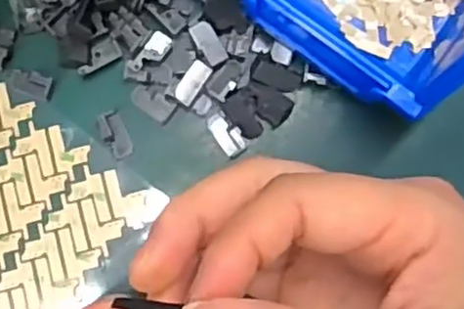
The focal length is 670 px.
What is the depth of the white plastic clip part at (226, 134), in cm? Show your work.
Opposite edges: (213, 114), (241, 153)
Physical size ~ 2.2 cm
Size in the image = sqrt((241 - 213)**2 + (153 - 114)**2) = 48 px
Depth = focal length * physical size / size in the image = 670 * 2.2 / 48 = 30.7 cm
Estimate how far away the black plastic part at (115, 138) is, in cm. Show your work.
Opposite edges: (103, 113), (125, 157)
Physical size ~ 2.3 cm
Size in the image = sqrt((125 - 103)**2 + (157 - 113)**2) = 49 px
Depth = focal length * physical size / size in the image = 670 * 2.3 / 49 = 31.4 cm
